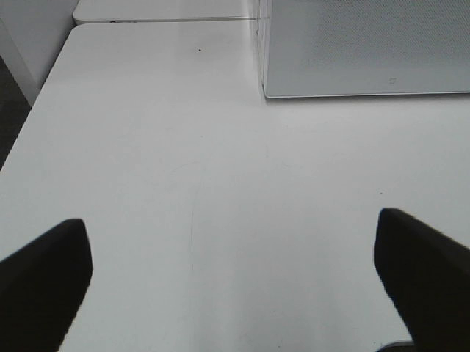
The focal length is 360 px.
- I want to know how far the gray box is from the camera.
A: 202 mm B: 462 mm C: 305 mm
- B
